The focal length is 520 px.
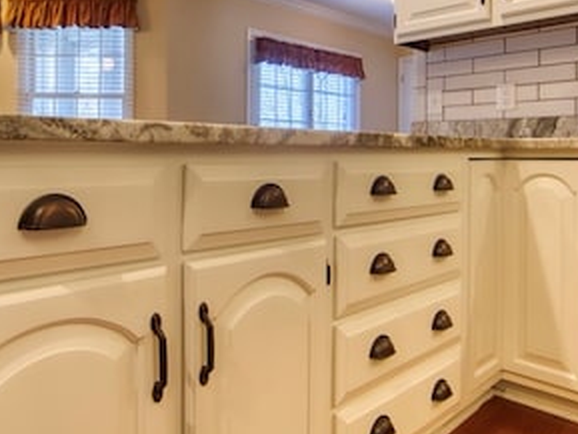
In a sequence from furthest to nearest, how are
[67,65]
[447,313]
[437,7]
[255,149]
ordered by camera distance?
[67,65] → [437,7] → [447,313] → [255,149]

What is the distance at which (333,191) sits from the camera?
3.73 ft

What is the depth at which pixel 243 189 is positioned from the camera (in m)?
0.94

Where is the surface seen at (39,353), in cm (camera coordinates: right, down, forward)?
(-34, 18, 71)

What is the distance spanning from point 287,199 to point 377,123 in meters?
5.83

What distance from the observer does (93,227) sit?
0.74m

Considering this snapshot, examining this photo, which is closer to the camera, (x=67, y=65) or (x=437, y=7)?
(x=437, y=7)

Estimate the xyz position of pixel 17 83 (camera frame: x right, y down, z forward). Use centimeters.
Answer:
(-236, -117, 424)

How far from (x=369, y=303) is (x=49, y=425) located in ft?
2.46

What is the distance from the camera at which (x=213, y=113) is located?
4.78 metres

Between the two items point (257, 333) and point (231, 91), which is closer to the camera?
point (257, 333)

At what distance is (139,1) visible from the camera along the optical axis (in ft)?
13.9

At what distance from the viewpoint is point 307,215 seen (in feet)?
3.53

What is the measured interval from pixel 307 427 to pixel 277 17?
187 inches

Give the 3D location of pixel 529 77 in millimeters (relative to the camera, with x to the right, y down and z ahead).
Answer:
(955, -576, 2123)

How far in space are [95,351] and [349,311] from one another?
0.61 m

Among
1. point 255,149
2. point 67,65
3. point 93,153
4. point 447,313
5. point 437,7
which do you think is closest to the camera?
point 93,153

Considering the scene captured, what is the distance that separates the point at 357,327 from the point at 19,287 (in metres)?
0.77

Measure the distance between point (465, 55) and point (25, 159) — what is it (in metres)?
2.07

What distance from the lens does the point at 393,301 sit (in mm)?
1359

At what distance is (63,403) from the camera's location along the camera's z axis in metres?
0.74

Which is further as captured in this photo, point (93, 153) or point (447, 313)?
point (447, 313)

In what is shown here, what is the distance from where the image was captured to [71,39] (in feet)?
13.9
